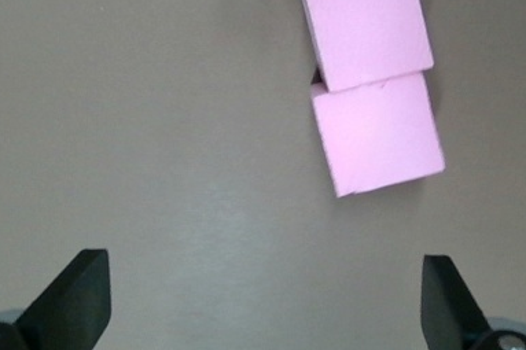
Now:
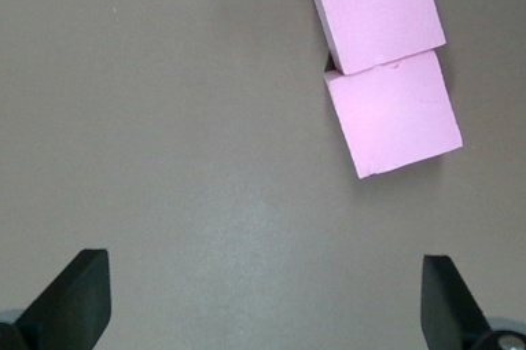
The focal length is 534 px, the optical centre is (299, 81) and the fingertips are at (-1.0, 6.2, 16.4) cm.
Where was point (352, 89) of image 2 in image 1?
[336, 107]
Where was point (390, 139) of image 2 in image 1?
[371, 160]
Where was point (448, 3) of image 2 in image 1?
[439, 21]
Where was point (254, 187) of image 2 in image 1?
[233, 195]
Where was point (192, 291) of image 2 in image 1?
[164, 296]
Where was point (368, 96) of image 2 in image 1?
[352, 115]
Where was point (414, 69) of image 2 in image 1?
[399, 90]
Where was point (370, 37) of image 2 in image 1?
[357, 55]
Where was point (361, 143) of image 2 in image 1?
[342, 161]
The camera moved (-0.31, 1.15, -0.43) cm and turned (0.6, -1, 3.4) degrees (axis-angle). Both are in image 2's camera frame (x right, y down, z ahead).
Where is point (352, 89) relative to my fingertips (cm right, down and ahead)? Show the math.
In image 1: (336, 107)
Lens distortion: small
Without the rotation = (336, 107) rotated by (-0.6, 1, -3.4) degrees = (347, 110)
Disparity in y = 110 − 89 = 21 px
Pixels from centre = 110 − 81 = 29 px
Depth = (focal length × move down − pixels from centre × move ahead) / disparity = (534 × 1.15 − 29 × (-0.43)) / 21 = (614.1 − (-12.47)) / 21 = 626.57 / 21 = 29.8 cm
Right of the camera = (x − centre x) × depth / focal length = (352 − 299) × 29.8 / 534 = 3.0 cm
Down from the camera = (y − centre y) × depth / focal length = (89 − 81) × 29.8 / 534 = 0.4 cm
Offset = (right, down, depth) − fingertips = (3.0, 0.4, 29.8) − (-1.0, 6.2, 16.4) = (4.0, -5.8, 13.4) cm
If I closed now, would that point be between the fingertips? no
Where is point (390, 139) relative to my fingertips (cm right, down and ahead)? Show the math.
In image 1: (371, 160)
Lens distortion: small
Without the rotation = (371, 160) rotated by (-0.6, 1, -3.4) degrees = (385, 161)
Disparity in y = 161 − 139 = 22 px
Pixels from centre = 161 − 81 = 80 px
Depth = (focal length × move down − pixels from centre × move ahead) / disparity = (534 × 1.15 − 80 × (-0.43)) / 22 = (614.1 − (-34.4)) / 22 = 648.5 / 22 = 29.5 cm
Right of the camera = (x − centre x) × depth / focal length = (390 − 299) × 29.5 / 534 = 5.0 cm
Down from the camera = (y − centre y) × depth / focal length = (139 − 81) × 29.5 / 534 = 3.2 cm
Offset = (right, down, depth) − fingertips = (5.0, 3.2, 29.5) − (-1.0, 6.2, 16.4) = (6.0, -3.0, 13.1) cm
If I closed now, would that point be between the fingertips? no
